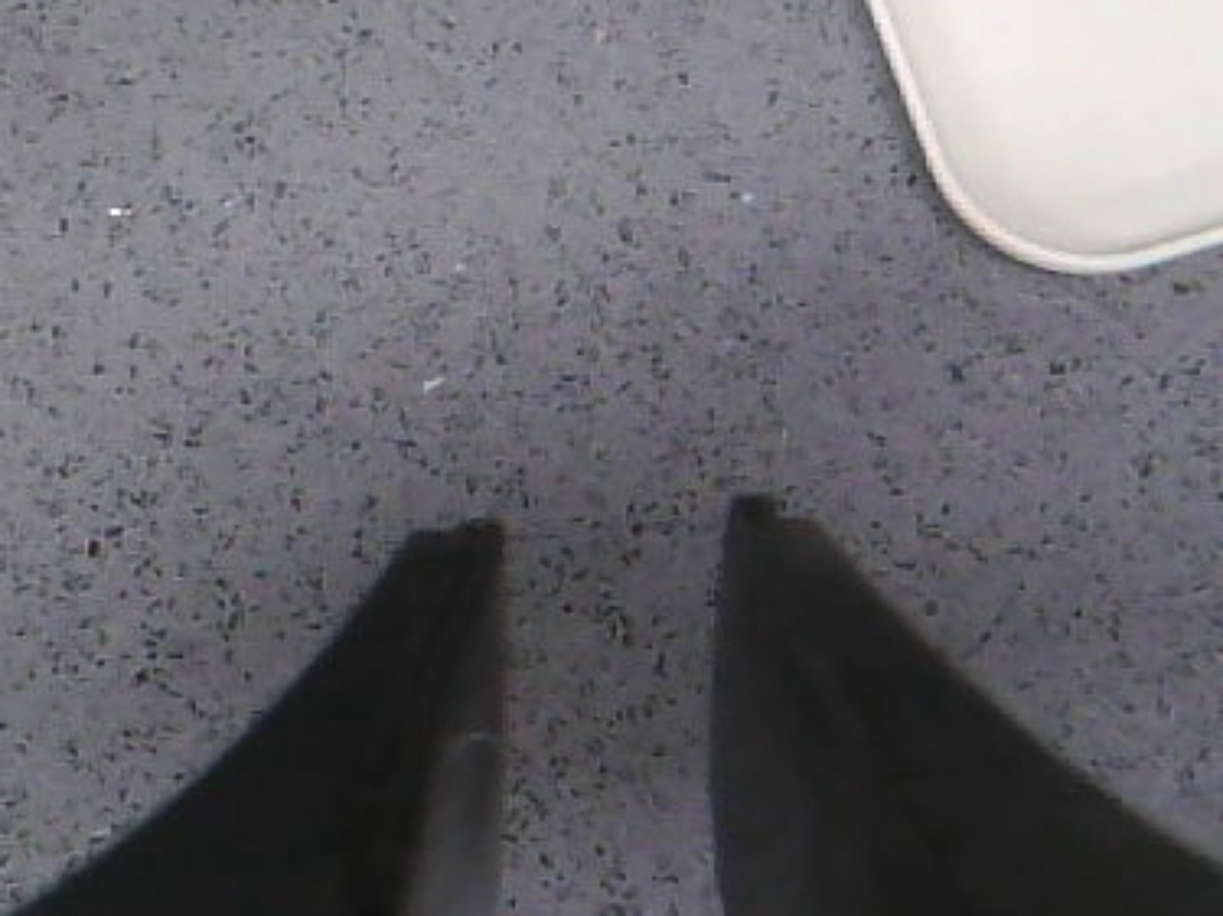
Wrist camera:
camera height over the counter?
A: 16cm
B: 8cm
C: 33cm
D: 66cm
C
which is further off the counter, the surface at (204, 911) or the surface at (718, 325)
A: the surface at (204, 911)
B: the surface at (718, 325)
A
